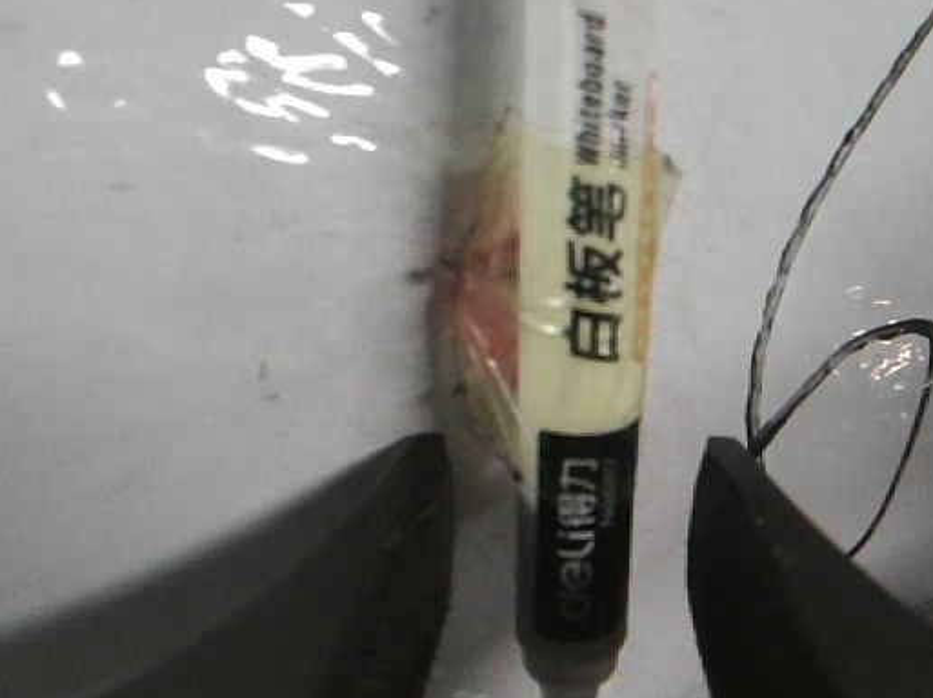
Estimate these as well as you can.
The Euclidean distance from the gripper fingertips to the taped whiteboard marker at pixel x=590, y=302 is 0.031 m.
